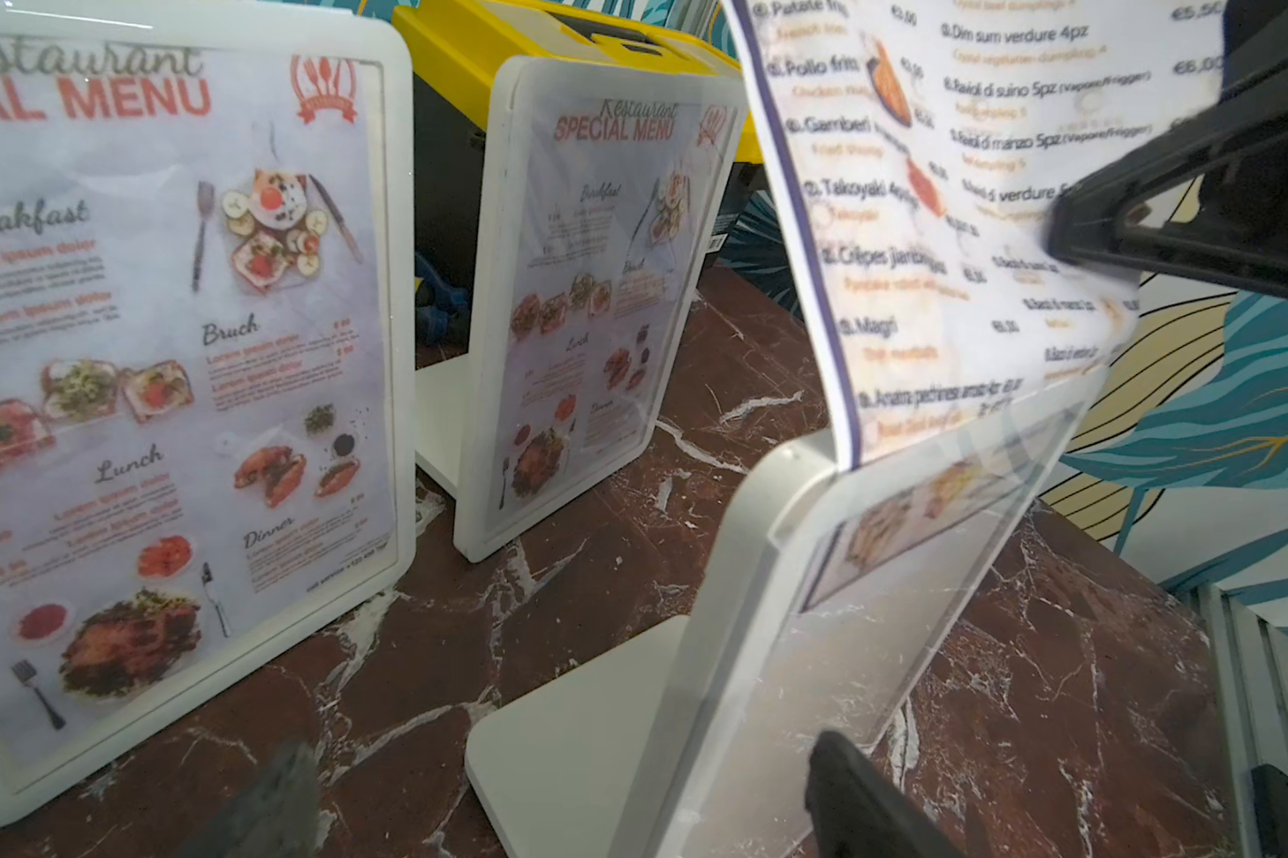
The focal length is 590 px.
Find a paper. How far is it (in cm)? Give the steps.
Position in the image: (83, 413)
Opposite edges: (56, 40), (56, 763)
Apparent size = 763 - 40 = 723 px
Actual size ~ 20.4 cm
Distance from the camera = focal length * actual size / apparent size = 590 * 20.4 / 723 = 16.6 cm
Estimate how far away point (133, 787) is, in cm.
21.1
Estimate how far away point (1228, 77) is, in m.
0.15
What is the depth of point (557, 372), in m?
0.29
